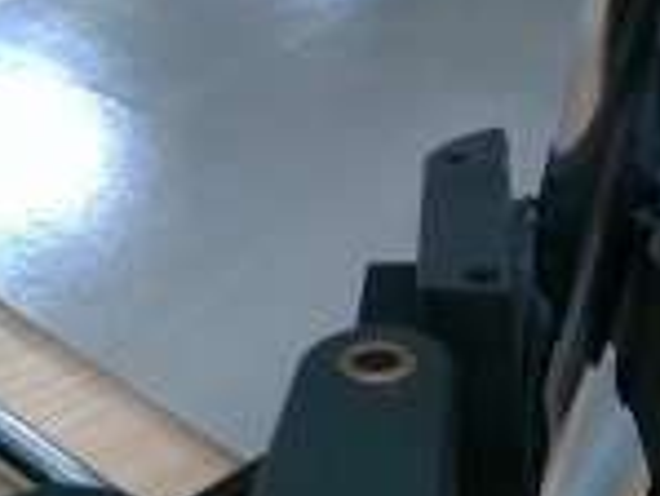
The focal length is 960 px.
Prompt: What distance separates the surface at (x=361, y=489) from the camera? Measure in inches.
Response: 2.4 in.

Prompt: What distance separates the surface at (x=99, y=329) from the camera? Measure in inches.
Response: 8.9 in.

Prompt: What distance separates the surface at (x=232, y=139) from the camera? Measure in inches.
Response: 11.1 in.

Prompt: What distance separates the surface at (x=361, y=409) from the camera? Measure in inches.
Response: 2.7 in.

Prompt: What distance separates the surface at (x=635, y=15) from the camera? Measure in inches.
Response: 3.1 in.

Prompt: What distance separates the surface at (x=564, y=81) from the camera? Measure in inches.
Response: 12.5 in.

